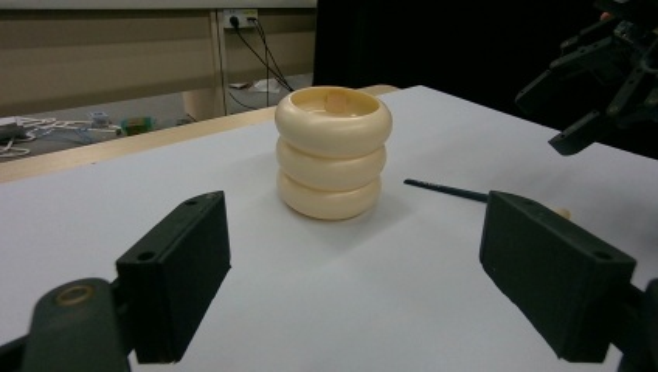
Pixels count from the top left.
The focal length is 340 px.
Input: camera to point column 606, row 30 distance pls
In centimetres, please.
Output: Its depth is about 29.4 centimetres.
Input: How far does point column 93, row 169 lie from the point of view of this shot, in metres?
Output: I'd estimate 0.359 metres.
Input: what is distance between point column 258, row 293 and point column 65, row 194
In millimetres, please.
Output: Around 227 millimetres, point to point.
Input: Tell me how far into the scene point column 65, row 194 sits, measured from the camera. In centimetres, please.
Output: Point column 65, row 194 sits about 31.9 centimetres away.
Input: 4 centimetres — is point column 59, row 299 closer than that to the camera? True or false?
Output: false
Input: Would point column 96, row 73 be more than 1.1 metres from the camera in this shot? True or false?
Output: true
